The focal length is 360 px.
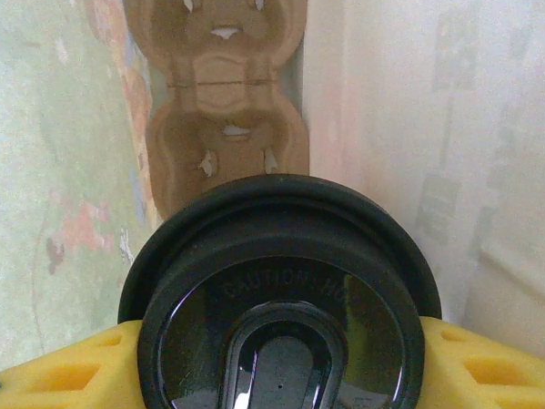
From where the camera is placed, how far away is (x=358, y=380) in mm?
81

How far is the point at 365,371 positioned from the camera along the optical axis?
0.081 meters

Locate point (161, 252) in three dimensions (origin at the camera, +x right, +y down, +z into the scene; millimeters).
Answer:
(-28, 12, 91)

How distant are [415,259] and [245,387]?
52 millimetres

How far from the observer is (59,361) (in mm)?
72

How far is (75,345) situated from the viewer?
79 millimetres

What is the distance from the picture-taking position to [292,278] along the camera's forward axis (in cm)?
7.7

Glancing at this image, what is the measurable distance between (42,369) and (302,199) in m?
0.066

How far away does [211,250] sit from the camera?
0.247ft

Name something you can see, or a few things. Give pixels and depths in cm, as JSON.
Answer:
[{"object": "takeout coffee", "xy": [278, 298], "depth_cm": 7.8}]

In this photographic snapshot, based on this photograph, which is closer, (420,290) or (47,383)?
(47,383)

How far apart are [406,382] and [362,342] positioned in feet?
0.046

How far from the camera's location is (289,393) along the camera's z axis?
8.0 cm

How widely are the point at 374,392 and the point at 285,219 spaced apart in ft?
0.148

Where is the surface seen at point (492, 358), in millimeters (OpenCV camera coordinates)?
(45, 31, 71)

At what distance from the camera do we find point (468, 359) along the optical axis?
70mm
